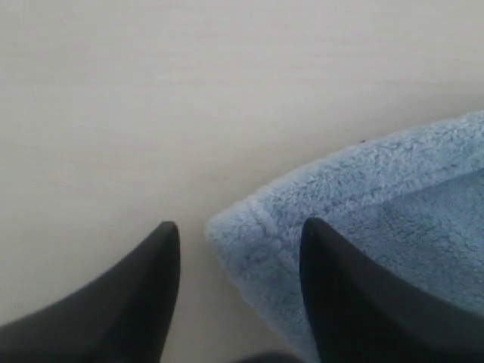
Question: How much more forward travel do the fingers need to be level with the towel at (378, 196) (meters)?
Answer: It's 0.020 m.

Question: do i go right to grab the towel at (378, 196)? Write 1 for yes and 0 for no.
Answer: 1

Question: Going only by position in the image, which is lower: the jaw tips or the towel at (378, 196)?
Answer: The jaw tips are lower in the image.

